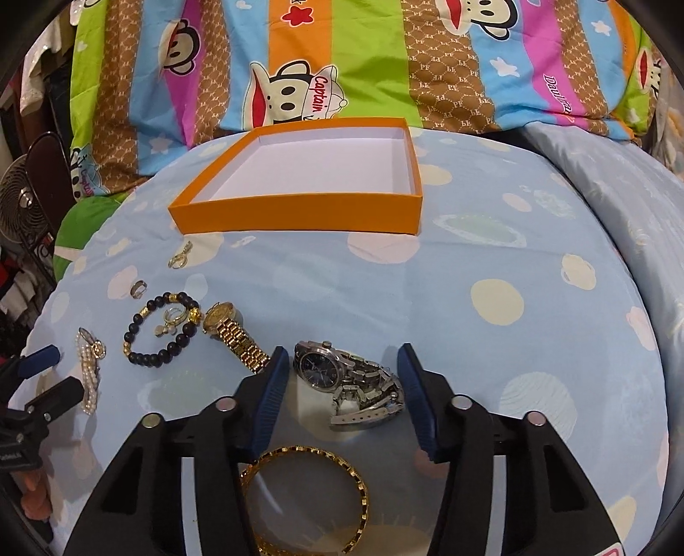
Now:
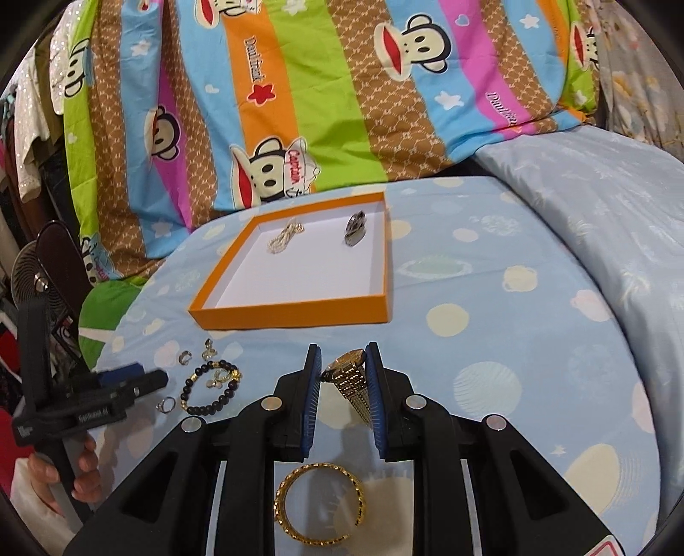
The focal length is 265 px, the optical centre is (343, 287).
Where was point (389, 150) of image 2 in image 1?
[431, 97]
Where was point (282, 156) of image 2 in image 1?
[308, 81]
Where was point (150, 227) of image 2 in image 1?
[148, 142]
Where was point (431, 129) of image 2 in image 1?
[480, 88]
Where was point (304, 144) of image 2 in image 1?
[335, 72]
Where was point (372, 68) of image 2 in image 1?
[428, 14]
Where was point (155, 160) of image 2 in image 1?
[166, 73]
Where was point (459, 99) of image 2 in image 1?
[515, 70]
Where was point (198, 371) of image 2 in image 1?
[150, 304]
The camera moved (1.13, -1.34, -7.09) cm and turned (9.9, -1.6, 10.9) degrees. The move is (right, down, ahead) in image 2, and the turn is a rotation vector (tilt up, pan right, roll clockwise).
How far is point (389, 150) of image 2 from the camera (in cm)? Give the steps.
Same point in image 1: (431, 97)
Lens distortion: too large to triangulate
Depth ≈ 48.0 cm
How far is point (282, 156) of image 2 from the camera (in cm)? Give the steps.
Same point in image 1: (308, 81)
Lens distortion: too large to triangulate
Depth ≈ 54.1 cm
